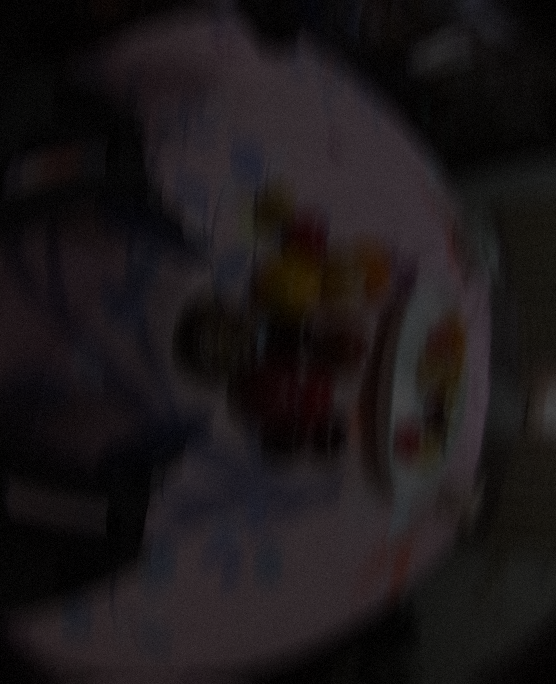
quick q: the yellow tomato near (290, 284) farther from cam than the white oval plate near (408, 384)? No.
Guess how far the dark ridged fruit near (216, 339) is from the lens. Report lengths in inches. The dark ridged fruit near (216, 339) has a depth from the camera of 4.7 in.
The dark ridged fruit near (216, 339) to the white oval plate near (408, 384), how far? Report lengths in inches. The estimated distance from the white oval plate near (408, 384) to the dark ridged fruit near (216, 339) is 8.8 in.
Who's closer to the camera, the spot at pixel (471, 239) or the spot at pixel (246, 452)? Looking at the spot at pixel (471, 239) and the spot at pixel (246, 452), the camera sits closer to the spot at pixel (246, 452).
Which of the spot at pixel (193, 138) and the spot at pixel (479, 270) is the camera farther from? Between the spot at pixel (193, 138) and the spot at pixel (479, 270), the greater distance from the camera belongs to the spot at pixel (479, 270).
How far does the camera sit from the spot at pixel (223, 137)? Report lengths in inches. From where the picture was taken, the spot at pixel (223, 137) is about 5.9 in away.
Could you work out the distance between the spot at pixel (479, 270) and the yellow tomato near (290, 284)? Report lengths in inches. Taking depth into account, the spot at pixel (479, 270) and the yellow tomato near (290, 284) are 20.7 in apart.
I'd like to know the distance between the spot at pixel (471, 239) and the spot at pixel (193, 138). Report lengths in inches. A straight line from the spot at pixel (471, 239) to the spot at pixel (193, 138) would be 21.3 in long.
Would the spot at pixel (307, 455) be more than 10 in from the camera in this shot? No.
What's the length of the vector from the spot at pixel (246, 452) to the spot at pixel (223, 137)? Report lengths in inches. The segment joining the spot at pixel (246, 452) and the spot at pixel (223, 137) has a length of 8.6 in.
